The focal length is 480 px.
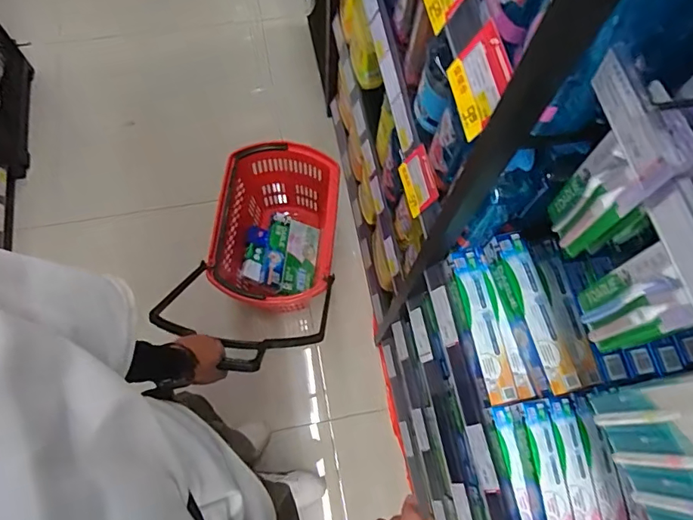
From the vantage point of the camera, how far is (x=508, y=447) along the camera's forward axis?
67.9 cm

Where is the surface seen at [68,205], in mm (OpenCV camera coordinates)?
(-1012, -197, 1755)

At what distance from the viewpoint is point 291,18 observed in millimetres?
2031

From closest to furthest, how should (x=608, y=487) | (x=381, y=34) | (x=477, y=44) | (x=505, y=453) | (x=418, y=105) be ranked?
(x=477, y=44) → (x=608, y=487) → (x=505, y=453) → (x=418, y=105) → (x=381, y=34)

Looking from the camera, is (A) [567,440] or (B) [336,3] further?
(B) [336,3]

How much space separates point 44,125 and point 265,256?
0.99 m

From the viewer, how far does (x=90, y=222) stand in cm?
158.9

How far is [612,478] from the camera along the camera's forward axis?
0.62m

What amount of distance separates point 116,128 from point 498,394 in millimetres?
1683

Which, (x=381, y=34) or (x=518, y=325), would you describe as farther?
(x=381, y=34)

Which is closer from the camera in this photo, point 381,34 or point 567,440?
point 567,440

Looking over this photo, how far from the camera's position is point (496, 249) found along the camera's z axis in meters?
0.72

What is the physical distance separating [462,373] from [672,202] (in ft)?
1.57

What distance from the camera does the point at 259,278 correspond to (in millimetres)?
1383

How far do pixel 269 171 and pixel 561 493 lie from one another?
1111mm

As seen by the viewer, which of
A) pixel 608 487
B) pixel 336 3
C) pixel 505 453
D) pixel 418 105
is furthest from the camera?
pixel 336 3

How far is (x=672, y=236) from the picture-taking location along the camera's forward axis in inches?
13.22

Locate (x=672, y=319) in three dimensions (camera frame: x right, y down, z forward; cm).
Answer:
(27.6, 5.0, 40.9)

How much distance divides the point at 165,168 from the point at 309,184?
29.58 inches

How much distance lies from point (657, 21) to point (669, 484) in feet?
1.35

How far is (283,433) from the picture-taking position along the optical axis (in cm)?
141.8

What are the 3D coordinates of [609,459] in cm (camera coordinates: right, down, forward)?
(34.3, 26.1, 63.0)

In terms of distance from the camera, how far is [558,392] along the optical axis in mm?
646
